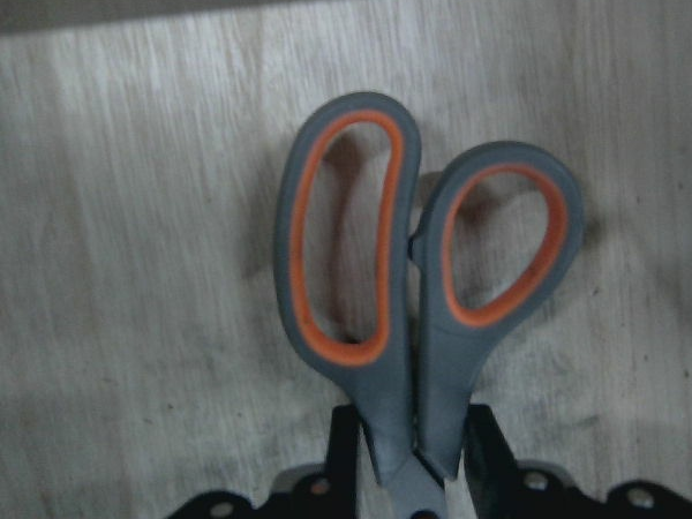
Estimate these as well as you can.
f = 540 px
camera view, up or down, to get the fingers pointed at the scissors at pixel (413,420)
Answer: Up.
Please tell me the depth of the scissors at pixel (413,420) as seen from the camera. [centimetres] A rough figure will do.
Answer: Its depth is about 14 centimetres.
